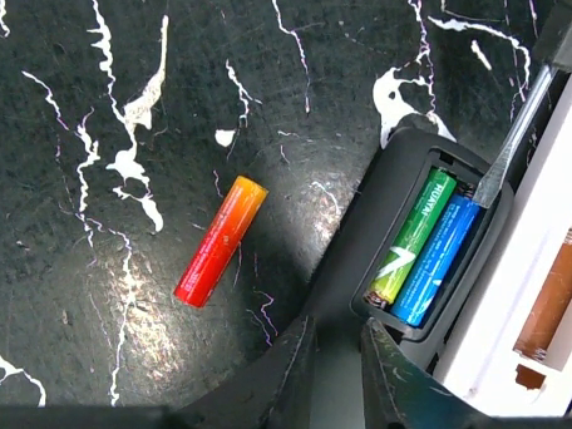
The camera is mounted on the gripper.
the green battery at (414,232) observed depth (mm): 149
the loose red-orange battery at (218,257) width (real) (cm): 1
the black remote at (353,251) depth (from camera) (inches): 6
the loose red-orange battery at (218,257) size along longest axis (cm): 4
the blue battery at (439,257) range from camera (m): 0.15
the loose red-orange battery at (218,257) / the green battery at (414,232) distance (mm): 60
